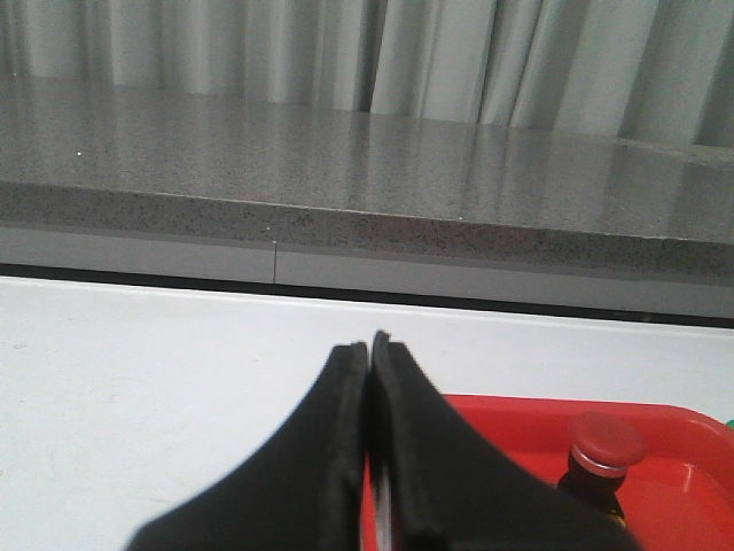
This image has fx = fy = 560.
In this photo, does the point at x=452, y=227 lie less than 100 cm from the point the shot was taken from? Yes
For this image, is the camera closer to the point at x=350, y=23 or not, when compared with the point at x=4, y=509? No
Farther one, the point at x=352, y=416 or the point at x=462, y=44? point at x=462, y=44
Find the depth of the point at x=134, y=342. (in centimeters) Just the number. 47
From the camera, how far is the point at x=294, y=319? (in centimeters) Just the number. 53
